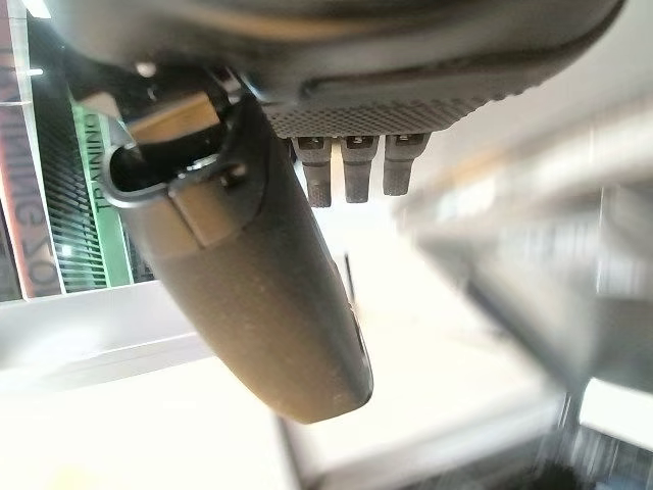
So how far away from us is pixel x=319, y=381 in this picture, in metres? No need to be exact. 0.09 m
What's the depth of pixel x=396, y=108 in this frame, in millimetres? 65 mm
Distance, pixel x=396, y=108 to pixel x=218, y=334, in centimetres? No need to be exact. 6 cm
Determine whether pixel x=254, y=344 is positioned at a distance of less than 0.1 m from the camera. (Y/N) Y
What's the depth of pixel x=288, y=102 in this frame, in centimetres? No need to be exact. 6 cm
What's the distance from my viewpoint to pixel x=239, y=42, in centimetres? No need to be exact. 4 cm
